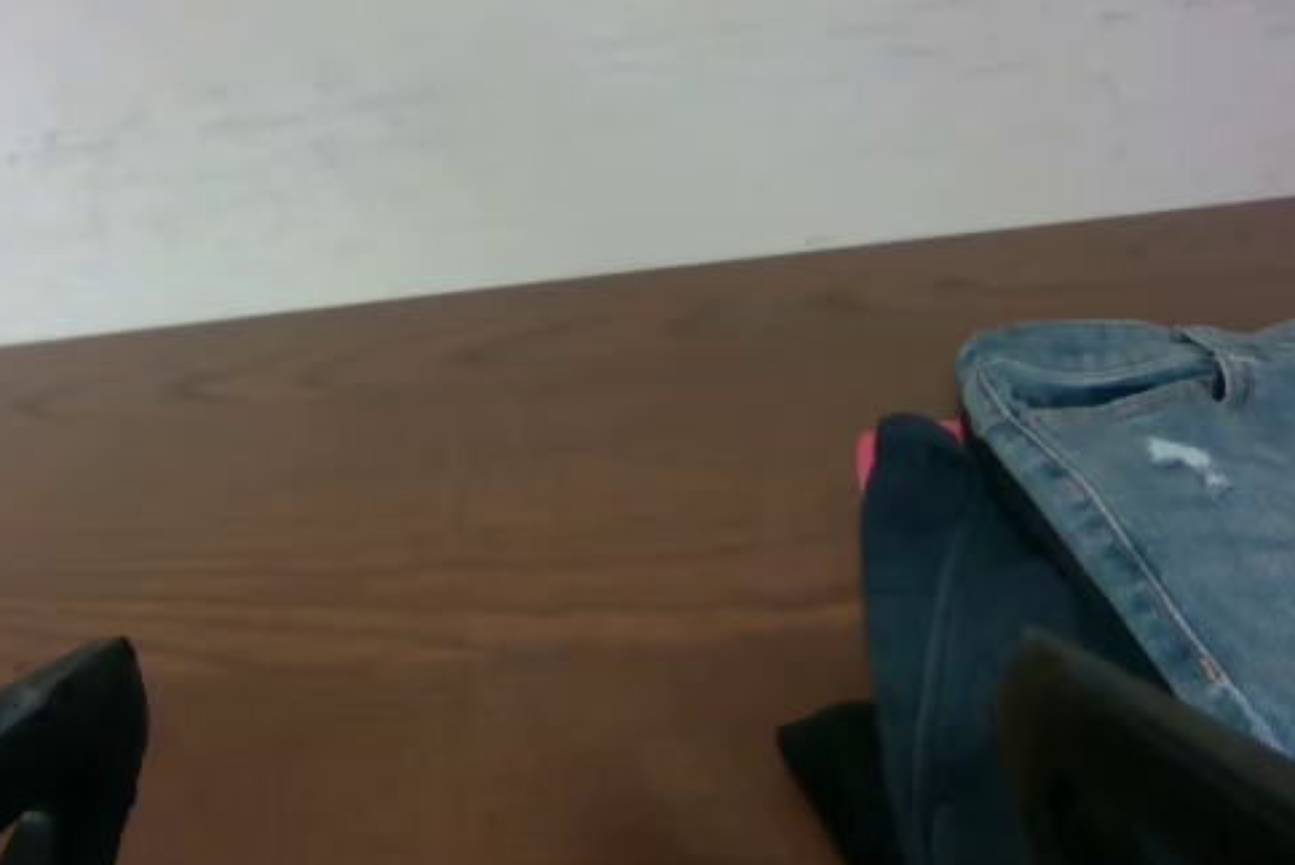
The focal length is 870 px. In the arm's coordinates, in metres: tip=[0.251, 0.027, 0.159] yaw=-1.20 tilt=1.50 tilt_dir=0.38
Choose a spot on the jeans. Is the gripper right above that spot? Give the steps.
Jeans: pixel (1208, 448)
Where the gripper would land: below the image
Error right in the image ≈ 0.198 m
Error up in the image ≈ 0.177 m
Image right, in the arm's axes = (cos(yaw), sin(yaw)) = (cos(-1.20), sin(-1.20)) = (0.362, -0.932)
Image up, in the arm's axes = (-sin(yaw), cos(yaw)) = (0.932, 0.362)
Move = error right × image right + error up × image up = 0.198 × (0.362, -0.932) + 0.177 × (0.932, 0.362) = (0.237, -0.120) m
Goal = tip + move = (0.251, 0.027) + (0.237, -0.120) = (0.488, -0.093) m
Length of the move = √(0.237² + (-0.120)²) = 0.266 m
Lined up (within 0.02 m)? 0.266 ≥ 0.02, so no
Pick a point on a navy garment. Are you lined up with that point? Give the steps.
Navy garment: pixel (972, 585)
Where the gripper would land: below the image
Error right in the image ≈ 0.113 m
Error up in the image ≈ 0.155 m
Image right, in the arm's axes = (cos(yaw), sin(yaw)) = (cos(-1.20), sin(-1.20)) = (0.362, -0.932)
Image up, in the arm's axes = (-sin(yaw), cos(yaw)) = (0.932, 0.362)
Move = error right × image right + error up × image up = 0.113 × (0.362, -0.932) + 0.155 × (0.932, 0.362) = (0.185, -0.049) m
Goal = tip + move = (0.251, 0.027) + (0.185, -0.049) = (0.436, -0.022) m
Length of the move = √(0.185² + (-0.049)²) = 0.191 m
Lined up (within 0.02 m)? 0.191 ≥ 0.02, so no
